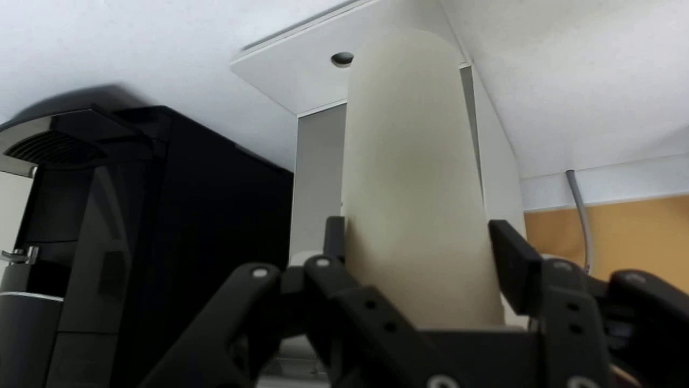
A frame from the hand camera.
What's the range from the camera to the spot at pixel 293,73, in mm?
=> 335 mm.
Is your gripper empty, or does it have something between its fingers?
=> A pale, rounded object is between the gripper's fingers.
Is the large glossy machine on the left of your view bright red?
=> No, it's black.
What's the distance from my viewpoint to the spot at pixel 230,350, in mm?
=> I'd say 86 mm.
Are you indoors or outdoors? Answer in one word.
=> Indoors
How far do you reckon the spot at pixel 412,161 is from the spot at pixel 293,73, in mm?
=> Estimated: 213 mm.
